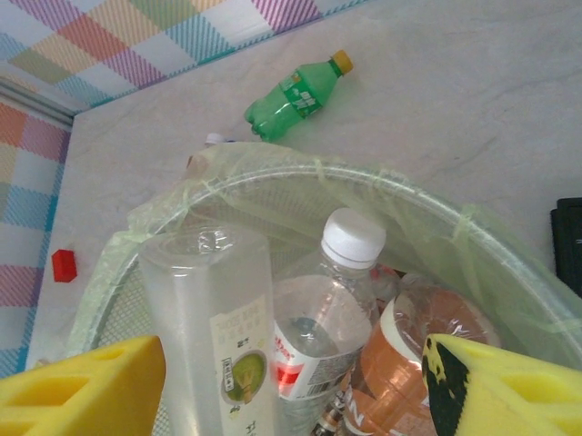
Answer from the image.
remaining end effector advance to the green bottle = 42.6 centimetres
tool tip to the white cap at pixel (352, 241) = 9.3 centimetres
planar gripper move to the green bottle = Right by 1.7 centimetres; up by 1.4 centimetres
